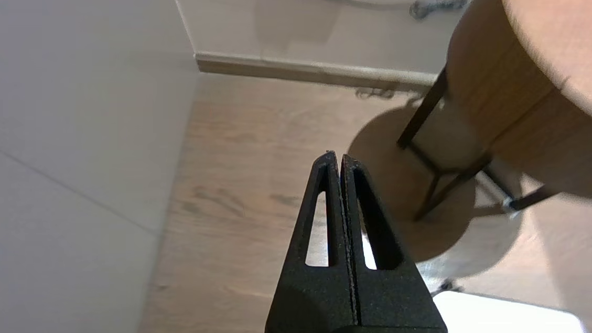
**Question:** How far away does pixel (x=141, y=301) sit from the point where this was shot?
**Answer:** 0.768 metres

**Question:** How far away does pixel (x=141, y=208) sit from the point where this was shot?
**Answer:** 0.733 metres

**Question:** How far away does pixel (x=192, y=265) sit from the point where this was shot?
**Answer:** 0.841 metres

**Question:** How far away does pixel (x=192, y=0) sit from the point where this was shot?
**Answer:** 0.816 metres

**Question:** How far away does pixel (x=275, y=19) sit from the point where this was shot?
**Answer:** 0.844 metres

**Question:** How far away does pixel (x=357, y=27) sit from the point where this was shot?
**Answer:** 0.833 metres

